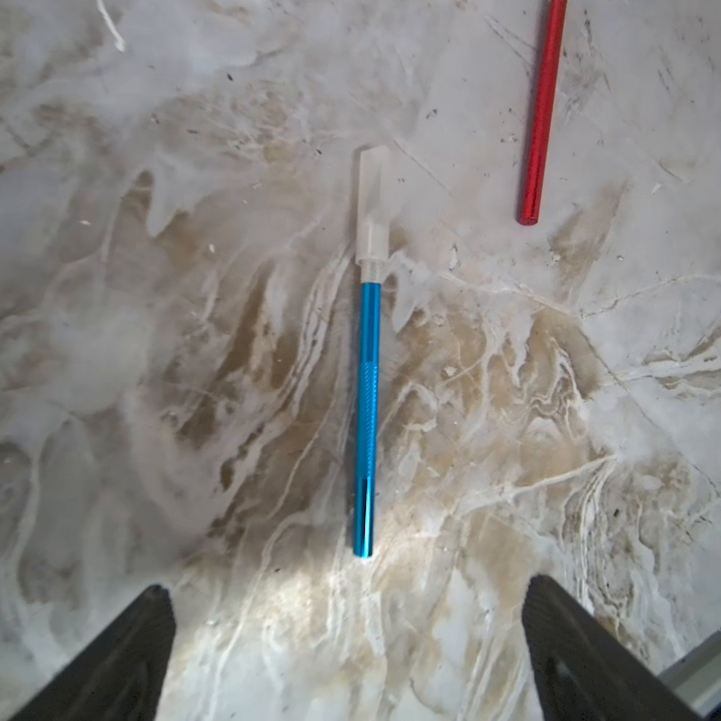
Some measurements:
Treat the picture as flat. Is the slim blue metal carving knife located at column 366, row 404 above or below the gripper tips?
above
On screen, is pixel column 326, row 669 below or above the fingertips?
below
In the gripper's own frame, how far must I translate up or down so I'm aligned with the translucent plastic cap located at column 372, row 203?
7.1 cm up
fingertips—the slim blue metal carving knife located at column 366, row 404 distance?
approx 6.8 cm
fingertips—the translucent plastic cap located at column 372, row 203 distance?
approx 12.9 cm
